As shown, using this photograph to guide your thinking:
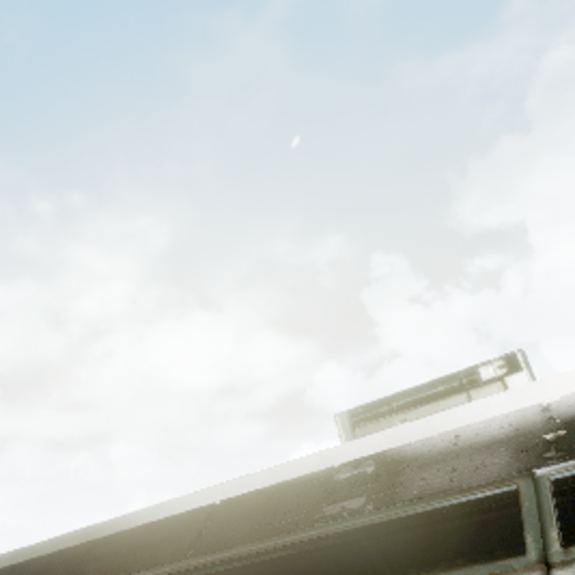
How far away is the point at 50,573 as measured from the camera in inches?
317

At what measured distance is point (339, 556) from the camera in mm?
10728

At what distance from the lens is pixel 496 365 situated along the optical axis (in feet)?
31.2

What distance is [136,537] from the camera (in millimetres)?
7825

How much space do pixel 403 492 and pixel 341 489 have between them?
29.2 inches

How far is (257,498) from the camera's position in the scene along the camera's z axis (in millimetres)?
7260

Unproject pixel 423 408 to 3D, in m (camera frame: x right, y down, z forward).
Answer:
(1.76, 1.75, 9.79)

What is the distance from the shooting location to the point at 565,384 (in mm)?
6541

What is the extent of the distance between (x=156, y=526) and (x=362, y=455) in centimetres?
264

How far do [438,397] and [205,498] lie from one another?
3582 millimetres

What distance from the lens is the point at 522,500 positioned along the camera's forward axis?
14.6 feet

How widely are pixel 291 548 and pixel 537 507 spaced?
6227 mm

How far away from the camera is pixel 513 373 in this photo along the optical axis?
9.38 m

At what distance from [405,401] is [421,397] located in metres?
0.22

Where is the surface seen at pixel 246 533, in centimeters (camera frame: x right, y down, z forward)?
(-44, 250, 668)

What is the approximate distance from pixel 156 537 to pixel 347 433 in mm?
3570

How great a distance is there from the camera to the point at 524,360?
9356 millimetres

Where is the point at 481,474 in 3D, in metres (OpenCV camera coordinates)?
(1.50, 1.57, 5.77)
